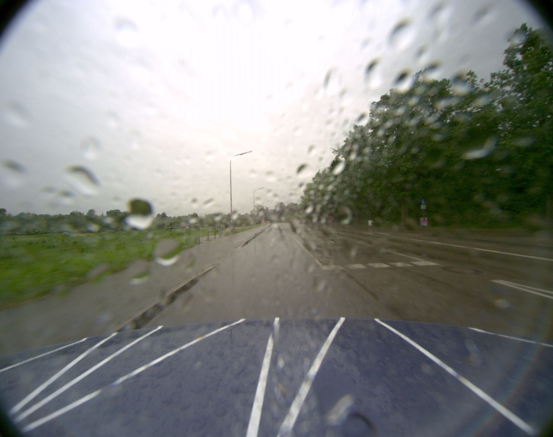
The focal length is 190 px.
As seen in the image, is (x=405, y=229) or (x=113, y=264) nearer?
(x=113, y=264)

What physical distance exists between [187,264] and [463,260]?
26.1 meters

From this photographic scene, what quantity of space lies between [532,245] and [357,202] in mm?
27020

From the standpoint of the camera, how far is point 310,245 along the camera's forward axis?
12309mm

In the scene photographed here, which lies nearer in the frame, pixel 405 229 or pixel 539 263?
pixel 539 263

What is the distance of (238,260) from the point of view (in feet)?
26.8

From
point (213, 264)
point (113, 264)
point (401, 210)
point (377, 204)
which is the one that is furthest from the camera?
point (377, 204)

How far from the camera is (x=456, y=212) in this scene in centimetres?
2031

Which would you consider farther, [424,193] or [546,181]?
[424,193]

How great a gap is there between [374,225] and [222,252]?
29009 mm

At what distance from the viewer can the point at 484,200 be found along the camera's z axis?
19.6 meters

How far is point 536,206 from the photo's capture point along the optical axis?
51.9 feet

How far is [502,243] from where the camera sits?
356 inches

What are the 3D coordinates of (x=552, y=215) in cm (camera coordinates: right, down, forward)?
(2059, -38, 1455)

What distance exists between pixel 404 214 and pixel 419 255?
19.4m

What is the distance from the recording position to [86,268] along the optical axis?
541 centimetres

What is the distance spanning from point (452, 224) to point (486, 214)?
3.45 metres

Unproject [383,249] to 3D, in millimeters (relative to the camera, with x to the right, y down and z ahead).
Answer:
(5433, 1465, 9964)

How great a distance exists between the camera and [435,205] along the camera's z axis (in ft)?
75.5

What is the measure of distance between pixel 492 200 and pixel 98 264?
2872cm

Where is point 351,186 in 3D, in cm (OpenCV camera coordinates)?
(1327, -624, 3510)

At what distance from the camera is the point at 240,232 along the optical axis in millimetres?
22553

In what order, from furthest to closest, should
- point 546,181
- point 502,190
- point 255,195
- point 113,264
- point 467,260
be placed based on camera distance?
point 255,195
point 467,260
point 502,190
point 546,181
point 113,264
